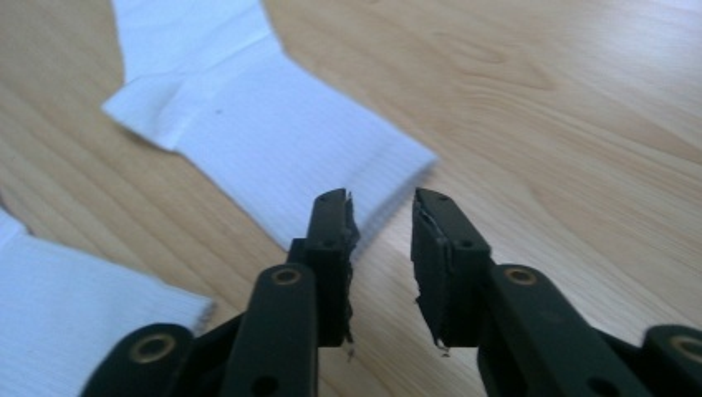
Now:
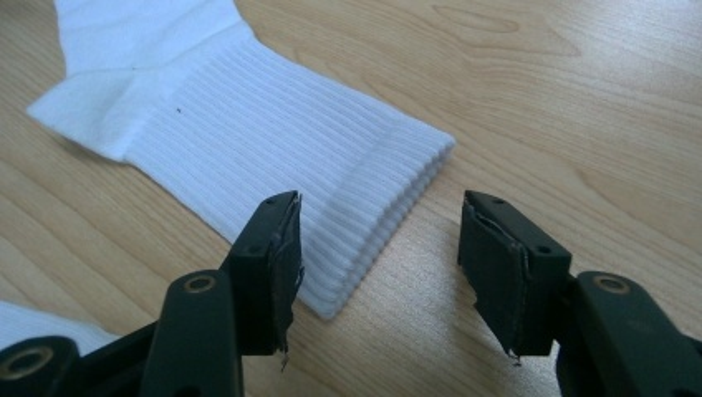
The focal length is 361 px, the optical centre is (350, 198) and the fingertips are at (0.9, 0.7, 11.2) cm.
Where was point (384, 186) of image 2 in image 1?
[377, 190]
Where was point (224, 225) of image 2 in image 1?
[252, 209]
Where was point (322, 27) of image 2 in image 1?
[340, 44]
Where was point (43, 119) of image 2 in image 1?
[115, 115]
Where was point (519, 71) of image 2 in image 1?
[499, 100]
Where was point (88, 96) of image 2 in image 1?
[148, 97]
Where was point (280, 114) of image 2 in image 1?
[301, 122]
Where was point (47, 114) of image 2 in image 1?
[118, 111]
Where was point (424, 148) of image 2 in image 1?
[411, 162]
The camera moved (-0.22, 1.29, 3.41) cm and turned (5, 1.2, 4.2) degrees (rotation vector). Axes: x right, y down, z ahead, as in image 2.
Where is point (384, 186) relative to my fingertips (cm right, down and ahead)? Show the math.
Match in image 1: (377, 190)
Lens distortion: small
Corrected for the turn = (377, 190) rotated by (-5, -1.2, -4.2) degrees = (370, 220)
Parallax in y = 220 - 186 = 34 px
Pixels from centre = 220 - 198 = 22 px
Depth = (focal length × move down - pixels from centre × move ahead) / parallax = (361 × 1.29 - 22 × 3.41) / 34 = (465.69 - 75.02) / 34 = 390.67 / 34 = 11.5 cm
Right of the camera = (x - centre x) × depth / focal length = (384 - 350) × 11.5 / 361 = 1.1 cm
Down from the camera = (y - centre y) × depth / focal length = (186 - 198) × 11.5 / 361 = -0.4 cm
From the fingertips = (right, down, depth) - fingertips = (1.1, -0.4, 11.5) - (0.9, 0.7, 11.2) = (0.2, -1.1, 0.3) cm
Between the fingers? maybe
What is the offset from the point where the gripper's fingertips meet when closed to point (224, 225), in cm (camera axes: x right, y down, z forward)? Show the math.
Match in image 1: (252, 209)
Lens distortion: small
Corrected for the turn = (252, 209) rotated by (-5, -1.2, -4.2) degrees = (245, 248)
Parallax in y = 248 - 225 = 23 px
Pixels from centre = 248 - 198 = 50 px
Depth = (focal length × move down - pixels from centre × move ahead) / parallax = (361 × 1.29 - 50 × 3.41) / 23 = (465.69 - 170.5) / 23 = 295.19 / 23 = 12.8 cm
Right of the camera = (x - centre x) × depth / focal length = (224 - 350) × 12.8 / 361 = -4.5 cm
Down from the camera = (y - centre y) × depth / focal length = (225 - 198) × 12.8 / 361 = 1.0 cm
From the fingertips = (right, down, depth) - fingertips = (-4.5, 1.0, 12.8) - (0.9, 0.7, 11.2) = (-5.4, 0.3, 1.6) cm
Between the fingers? no
